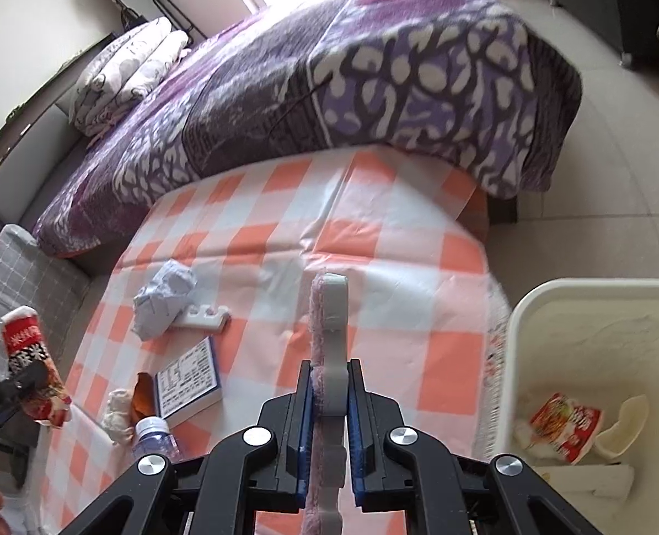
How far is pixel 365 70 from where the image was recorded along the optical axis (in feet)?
1.204

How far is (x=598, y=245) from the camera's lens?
1.424 ft

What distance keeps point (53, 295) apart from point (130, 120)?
2.685 ft

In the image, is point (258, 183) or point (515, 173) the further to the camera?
point (258, 183)

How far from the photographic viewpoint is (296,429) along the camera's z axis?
79 millimetres

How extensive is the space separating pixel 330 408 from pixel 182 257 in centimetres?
37.2

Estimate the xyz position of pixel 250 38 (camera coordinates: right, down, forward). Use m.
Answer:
(-0.226, -0.665, 0.799)

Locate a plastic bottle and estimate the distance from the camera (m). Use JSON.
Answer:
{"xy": [156, 434], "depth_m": 0.243}

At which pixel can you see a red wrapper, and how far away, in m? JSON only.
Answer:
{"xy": [561, 424], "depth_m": 0.299}

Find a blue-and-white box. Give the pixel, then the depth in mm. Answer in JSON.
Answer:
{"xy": [189, 378], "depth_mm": 284}

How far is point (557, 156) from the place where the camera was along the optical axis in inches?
14.62

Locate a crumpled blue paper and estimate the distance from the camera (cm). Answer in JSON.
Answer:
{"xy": [165, 297], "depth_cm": 32.9}

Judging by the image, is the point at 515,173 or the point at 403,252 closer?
the point at 403,252

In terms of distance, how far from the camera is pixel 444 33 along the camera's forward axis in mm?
311

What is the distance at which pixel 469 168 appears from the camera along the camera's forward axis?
39.7 centimetres

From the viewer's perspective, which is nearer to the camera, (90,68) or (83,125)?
(90,68)

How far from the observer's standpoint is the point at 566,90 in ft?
1.037

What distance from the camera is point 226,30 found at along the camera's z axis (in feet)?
4.983

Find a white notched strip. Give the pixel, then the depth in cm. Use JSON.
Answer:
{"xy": [205, 317], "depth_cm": 33.1}

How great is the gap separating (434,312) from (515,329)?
0.060m

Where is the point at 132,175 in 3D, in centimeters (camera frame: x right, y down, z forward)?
(-42.1, -20.3, 62.5)

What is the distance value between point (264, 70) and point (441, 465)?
55.0 cm
